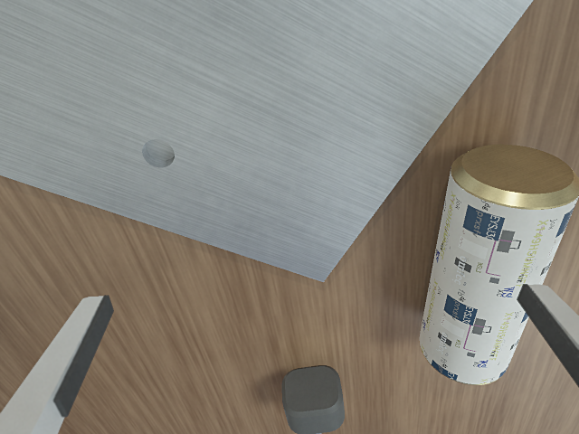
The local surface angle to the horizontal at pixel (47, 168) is 0°.
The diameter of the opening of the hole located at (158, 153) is 1.4 cm.
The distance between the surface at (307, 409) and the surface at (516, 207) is 19.2 cm.
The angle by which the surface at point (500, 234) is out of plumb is 60°.
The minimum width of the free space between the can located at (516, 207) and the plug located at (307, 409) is 6.6 cm.
